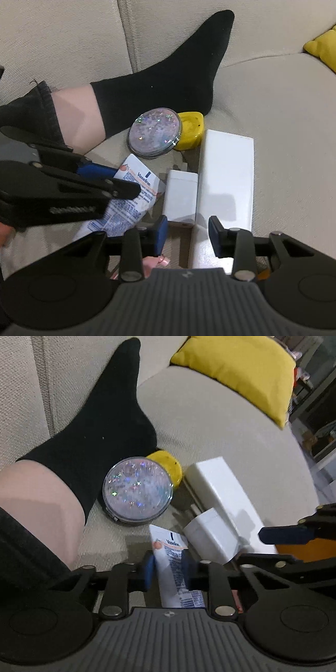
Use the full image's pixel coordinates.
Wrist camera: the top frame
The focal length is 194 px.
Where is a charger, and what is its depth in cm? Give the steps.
Location: (181, 196)
Edge pixels: (177, 222), (184, 171)
Size in pixels = sqrt((184 - 177)^2 + (222 - 171)^2) = 51 px
Actual size ≈ 5.3 cm
Depth = focal length * actual size / size in pixels = 194 * 5.3 / 51 = 20.2 cm
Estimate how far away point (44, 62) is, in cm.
17.4
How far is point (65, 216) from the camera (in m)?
0.11
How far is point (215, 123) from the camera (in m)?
0.27
